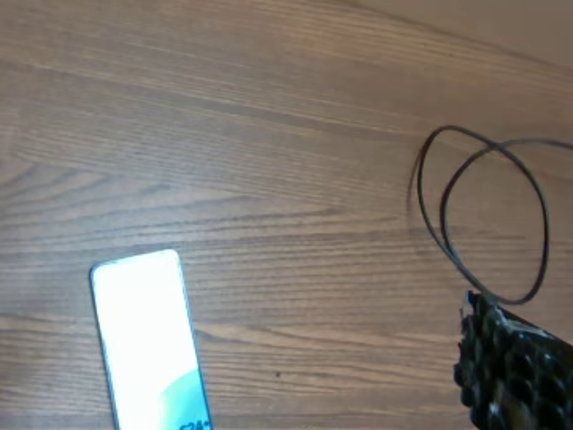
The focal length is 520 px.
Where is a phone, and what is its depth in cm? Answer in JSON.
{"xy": [142, 303], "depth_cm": 42.9}
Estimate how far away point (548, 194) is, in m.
0.659
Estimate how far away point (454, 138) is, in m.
0.625
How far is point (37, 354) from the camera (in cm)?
39.8
